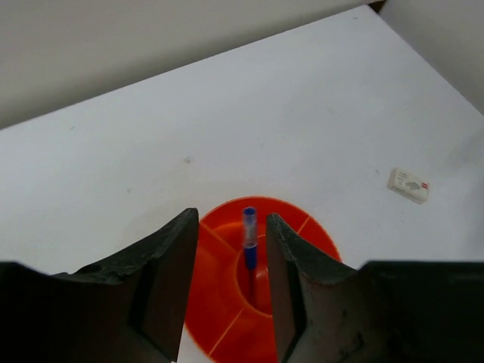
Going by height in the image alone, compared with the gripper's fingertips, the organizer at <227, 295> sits lower.
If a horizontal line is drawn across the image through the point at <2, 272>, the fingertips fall above it.
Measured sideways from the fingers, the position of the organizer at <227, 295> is 0.6 centimeters left.
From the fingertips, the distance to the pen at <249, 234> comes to 7.6 centimeters.
